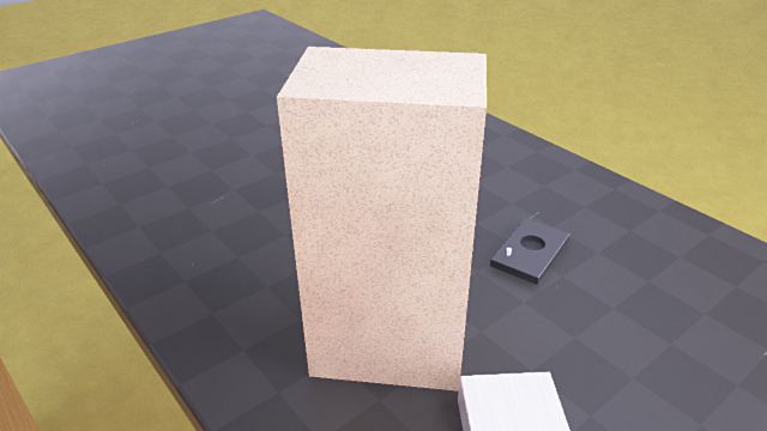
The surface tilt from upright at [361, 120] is 0 degrees.
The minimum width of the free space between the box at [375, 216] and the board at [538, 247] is 8.5 cm.
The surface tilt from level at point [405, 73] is 0 degrees.
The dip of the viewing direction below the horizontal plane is 36 degrees.
